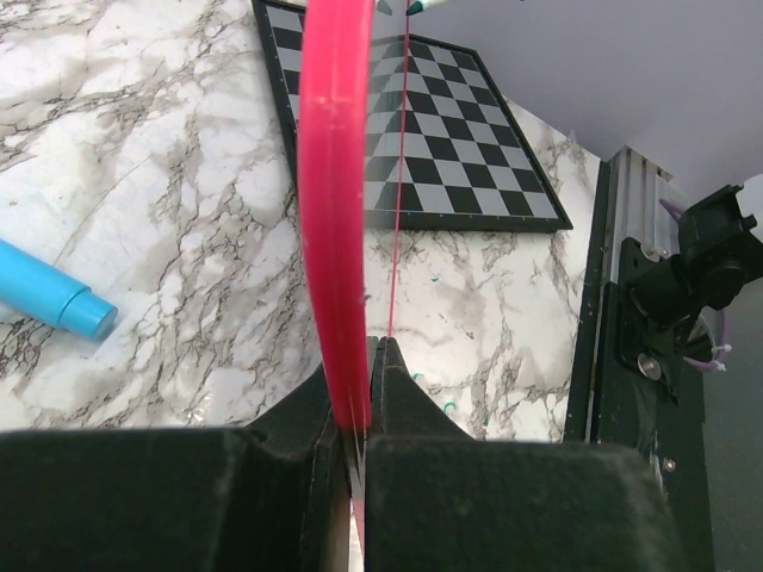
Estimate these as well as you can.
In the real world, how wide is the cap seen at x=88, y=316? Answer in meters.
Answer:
0.027 meters
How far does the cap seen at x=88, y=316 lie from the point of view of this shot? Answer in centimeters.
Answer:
27.8 centimeters
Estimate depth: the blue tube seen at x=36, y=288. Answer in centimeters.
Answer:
27.1 centimeters
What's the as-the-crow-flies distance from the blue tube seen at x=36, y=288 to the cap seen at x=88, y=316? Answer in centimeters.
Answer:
3.2 centimeters
